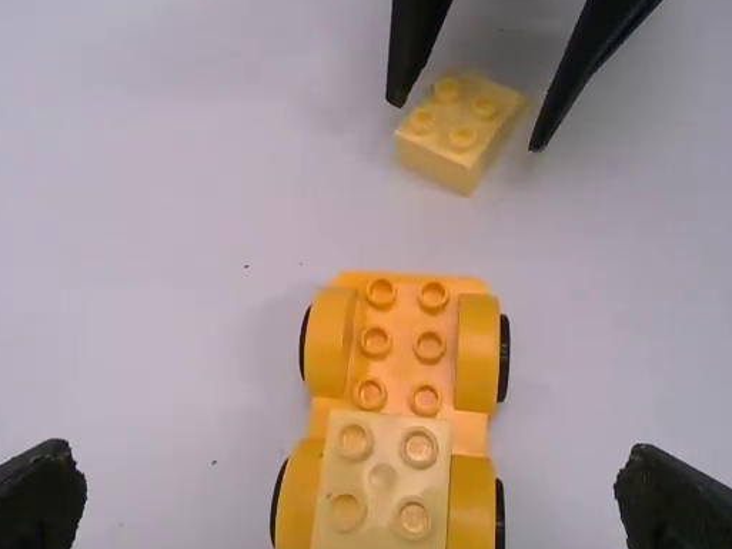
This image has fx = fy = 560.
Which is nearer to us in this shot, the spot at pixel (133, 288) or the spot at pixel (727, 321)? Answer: The spot at pixel (727, 321)
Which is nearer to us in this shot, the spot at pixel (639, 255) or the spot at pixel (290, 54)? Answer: The spot at pixel (639, 255)
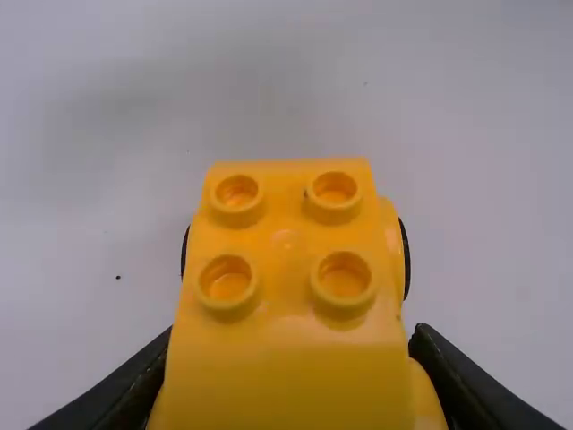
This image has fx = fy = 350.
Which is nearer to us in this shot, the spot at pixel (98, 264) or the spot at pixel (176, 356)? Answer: The spot at pixel (176, 356)
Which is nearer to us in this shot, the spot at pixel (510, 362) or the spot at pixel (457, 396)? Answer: The spot at pixel (457, 396)
